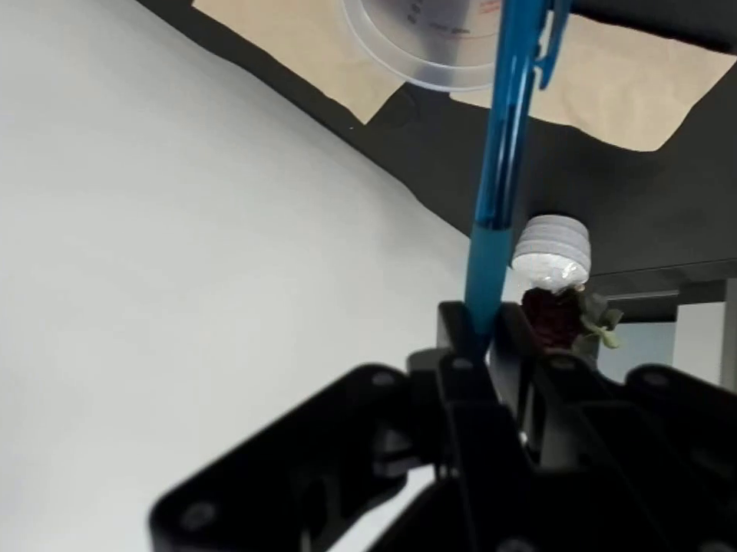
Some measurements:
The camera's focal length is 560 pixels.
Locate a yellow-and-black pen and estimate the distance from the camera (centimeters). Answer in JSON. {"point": null, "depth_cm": null}
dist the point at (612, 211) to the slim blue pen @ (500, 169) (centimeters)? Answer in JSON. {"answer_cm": 45.5}
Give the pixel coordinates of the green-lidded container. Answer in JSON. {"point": null}
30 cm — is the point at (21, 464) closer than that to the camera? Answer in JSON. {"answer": false}
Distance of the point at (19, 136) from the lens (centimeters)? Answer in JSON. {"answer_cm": 47.1}
